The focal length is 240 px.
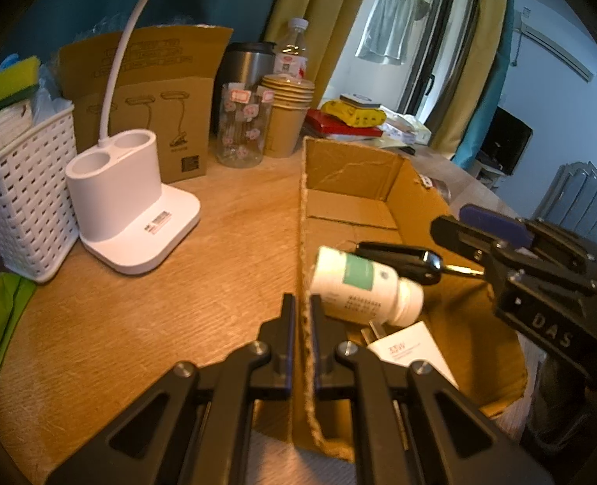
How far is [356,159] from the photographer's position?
252 millimetres

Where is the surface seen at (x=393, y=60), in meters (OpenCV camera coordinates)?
(0.712, -1.359, 1.295)

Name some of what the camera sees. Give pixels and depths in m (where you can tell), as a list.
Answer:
- white charger (413, 353): 0.114 m
- green label (362, 283): 0.135 m
- white basket (27, 209)
- black car key (401, 258): 0.155 m
- open cardboard box (351, 209): 0.261 m
- glass jar (242, 123)

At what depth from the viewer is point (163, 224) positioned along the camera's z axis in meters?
0.174

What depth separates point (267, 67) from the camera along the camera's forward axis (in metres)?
0.283

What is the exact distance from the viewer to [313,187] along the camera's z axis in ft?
0.906

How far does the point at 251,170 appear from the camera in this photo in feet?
0.960

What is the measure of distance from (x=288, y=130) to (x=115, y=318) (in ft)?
0.978

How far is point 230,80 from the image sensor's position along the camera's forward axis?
272mm

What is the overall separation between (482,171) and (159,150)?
158.4cm

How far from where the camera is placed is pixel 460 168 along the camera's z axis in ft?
1.841

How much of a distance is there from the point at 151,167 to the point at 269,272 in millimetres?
136

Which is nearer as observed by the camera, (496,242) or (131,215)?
(496,242)

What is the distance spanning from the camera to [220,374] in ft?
0.211

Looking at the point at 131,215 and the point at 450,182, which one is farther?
the point at 450,182

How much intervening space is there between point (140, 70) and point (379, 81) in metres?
2.171

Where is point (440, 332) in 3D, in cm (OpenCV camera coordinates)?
(11.1, 7.0, 15.2)

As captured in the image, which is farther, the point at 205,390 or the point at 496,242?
the point at 496,242
